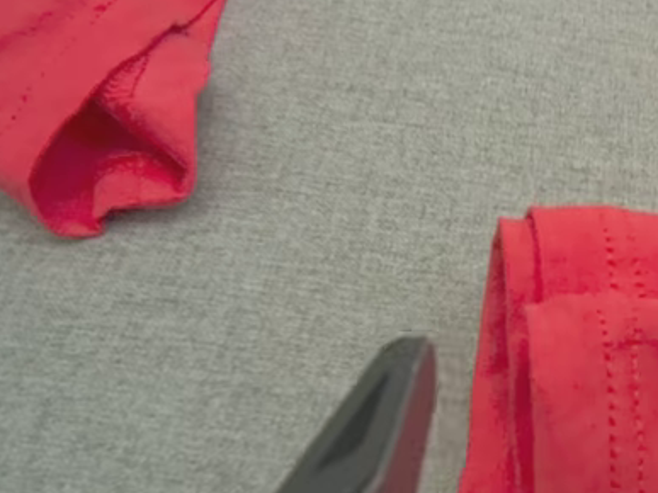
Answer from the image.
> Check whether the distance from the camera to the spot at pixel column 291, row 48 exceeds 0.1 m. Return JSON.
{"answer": true}
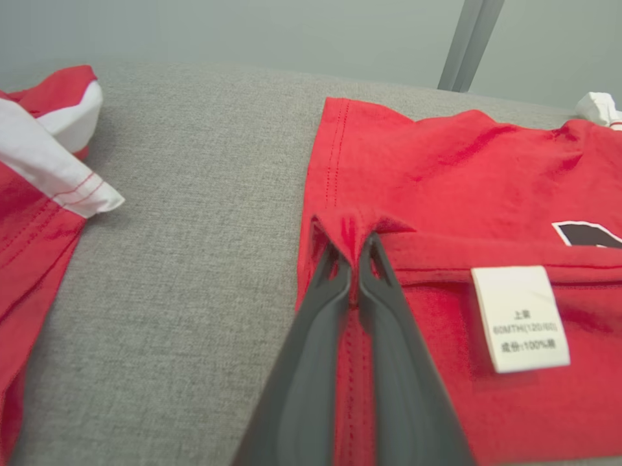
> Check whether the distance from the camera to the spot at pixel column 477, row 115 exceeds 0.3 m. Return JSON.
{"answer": false}
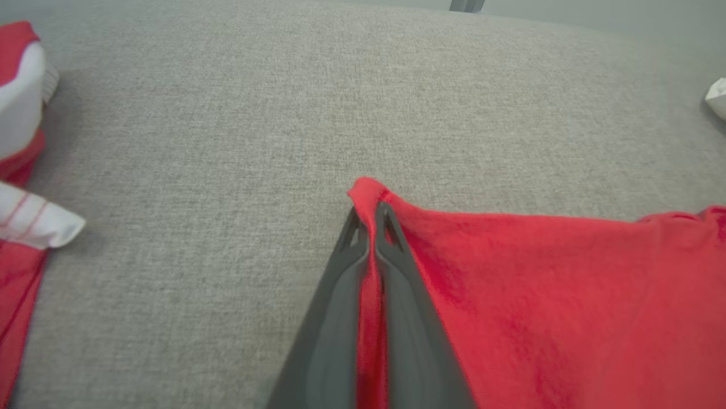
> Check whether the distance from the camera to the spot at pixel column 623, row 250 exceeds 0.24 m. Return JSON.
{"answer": false}
